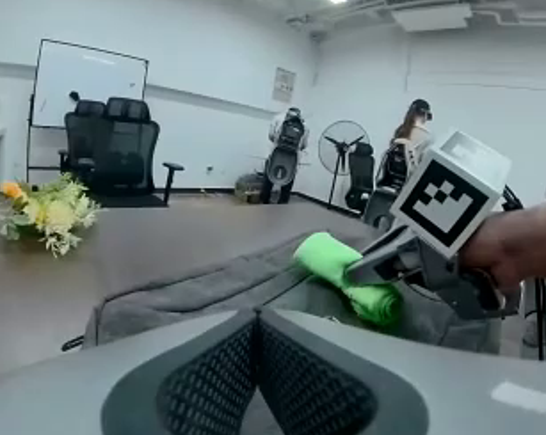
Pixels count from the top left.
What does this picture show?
A gripper held by a person's hand is grasping a rolled green item above a grey bag on a table in an office-like room.
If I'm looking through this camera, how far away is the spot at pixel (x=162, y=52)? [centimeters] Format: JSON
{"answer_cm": 278}
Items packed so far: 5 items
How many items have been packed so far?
5 items
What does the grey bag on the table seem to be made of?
It seems to be made of fabric.
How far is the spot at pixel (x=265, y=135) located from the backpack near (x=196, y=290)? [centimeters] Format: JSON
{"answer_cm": 427}
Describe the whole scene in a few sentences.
A hand-held gripper with a black and white marker cube is holding a bright green rolled item over a dark grey fabric bag on a table. Yellow and white flowers sit at the left of the table. Behind it are office chairs, a whiteboard, a large fan and people in a white-walled room.
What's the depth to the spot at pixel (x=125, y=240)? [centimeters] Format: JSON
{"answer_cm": 48}
